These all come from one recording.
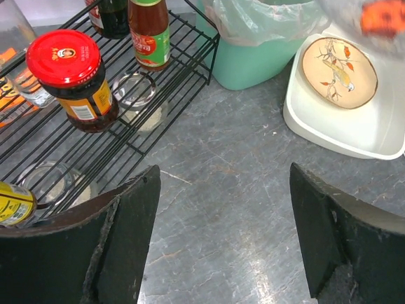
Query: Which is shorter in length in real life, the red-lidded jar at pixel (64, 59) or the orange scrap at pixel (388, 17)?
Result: The orange scrap.
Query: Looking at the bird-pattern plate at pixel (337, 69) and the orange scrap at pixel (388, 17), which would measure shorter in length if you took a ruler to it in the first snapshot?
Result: The orange scrap.
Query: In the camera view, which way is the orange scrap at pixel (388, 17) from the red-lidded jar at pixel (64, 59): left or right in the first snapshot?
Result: Right.
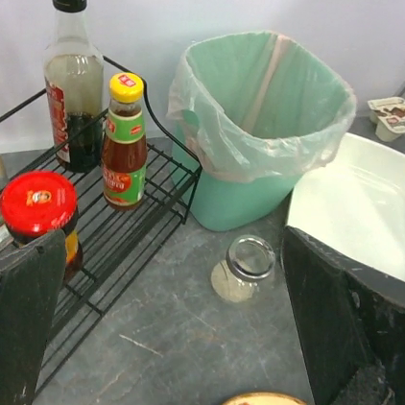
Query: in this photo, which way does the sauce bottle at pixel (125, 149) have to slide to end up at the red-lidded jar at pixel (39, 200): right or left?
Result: Left.
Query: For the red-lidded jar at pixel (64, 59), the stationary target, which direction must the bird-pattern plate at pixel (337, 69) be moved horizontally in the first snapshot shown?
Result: Left.
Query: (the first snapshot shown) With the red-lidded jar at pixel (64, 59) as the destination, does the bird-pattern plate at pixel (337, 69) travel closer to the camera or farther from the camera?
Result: Closer.
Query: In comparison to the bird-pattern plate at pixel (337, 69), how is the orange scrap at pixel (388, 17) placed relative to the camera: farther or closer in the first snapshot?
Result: Closer.
